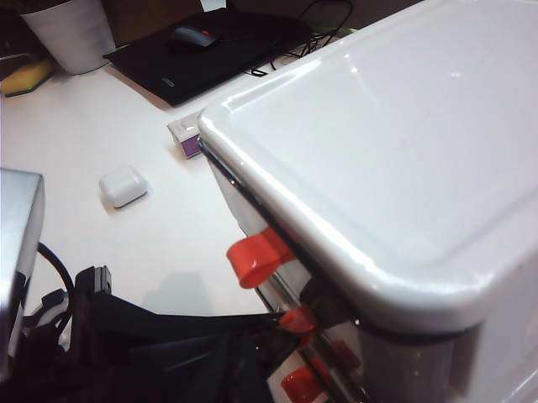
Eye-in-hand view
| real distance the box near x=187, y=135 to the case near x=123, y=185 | 9.1 centimeters. |
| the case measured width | 4.6 centimeters. |
